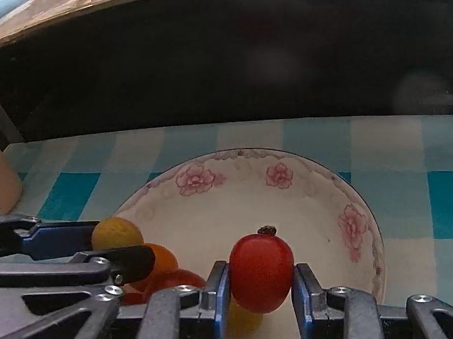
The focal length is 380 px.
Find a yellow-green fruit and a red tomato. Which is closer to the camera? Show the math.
Yellow-green fruit: at (114, 232), depth: about 18.9 cm
Red tomato: at (261, 259), depth: about 13.7 cm
Comparison: 13.7 < 18.9
Closer: red tomato
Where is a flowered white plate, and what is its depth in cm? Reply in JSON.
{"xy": [217, 198], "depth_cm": 26.4}
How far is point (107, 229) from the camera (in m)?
0.19
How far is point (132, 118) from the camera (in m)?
0.34
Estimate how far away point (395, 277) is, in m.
0.21
